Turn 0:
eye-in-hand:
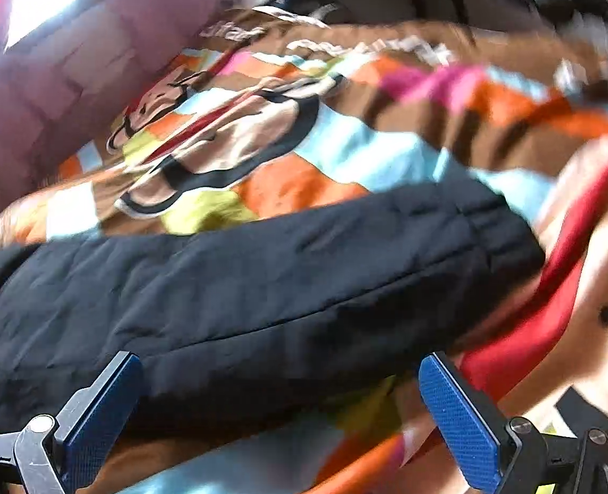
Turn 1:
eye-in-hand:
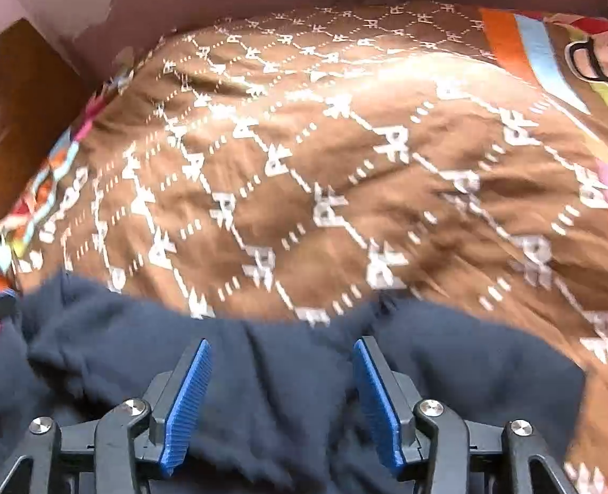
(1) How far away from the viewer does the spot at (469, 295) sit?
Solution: 20.0 cm
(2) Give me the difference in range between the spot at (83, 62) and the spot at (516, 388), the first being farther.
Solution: 75.2 cm
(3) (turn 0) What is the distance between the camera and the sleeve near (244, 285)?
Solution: 14.9 cm
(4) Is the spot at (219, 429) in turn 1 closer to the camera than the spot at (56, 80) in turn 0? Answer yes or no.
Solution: Yes
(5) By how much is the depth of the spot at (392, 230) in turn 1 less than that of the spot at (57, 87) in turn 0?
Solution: 48.0 cm
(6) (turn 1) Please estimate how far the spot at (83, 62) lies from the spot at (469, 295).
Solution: 135.0 cm
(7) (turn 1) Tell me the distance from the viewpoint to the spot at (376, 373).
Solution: 9.4 cm
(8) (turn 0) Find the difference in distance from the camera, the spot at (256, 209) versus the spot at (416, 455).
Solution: 14.4 cm
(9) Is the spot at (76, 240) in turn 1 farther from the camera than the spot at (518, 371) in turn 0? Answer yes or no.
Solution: Yes
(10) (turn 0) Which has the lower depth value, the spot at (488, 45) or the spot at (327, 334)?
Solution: The spot at (327, 334)
